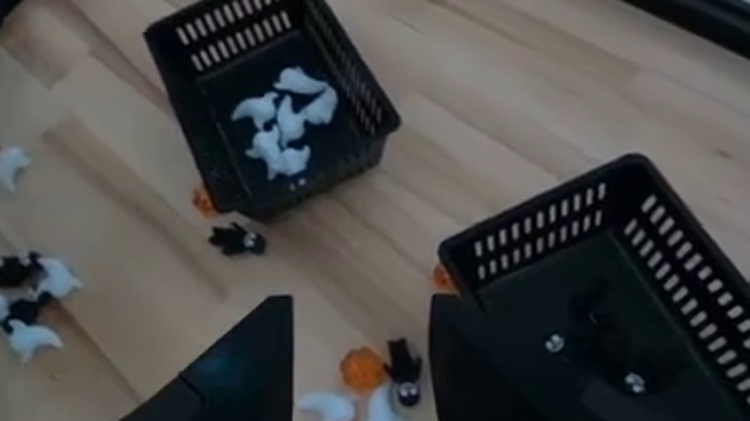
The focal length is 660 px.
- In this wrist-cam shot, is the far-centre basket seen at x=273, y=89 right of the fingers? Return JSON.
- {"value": false}
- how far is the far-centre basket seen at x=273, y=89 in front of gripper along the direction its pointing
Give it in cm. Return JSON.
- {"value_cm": 35.5}
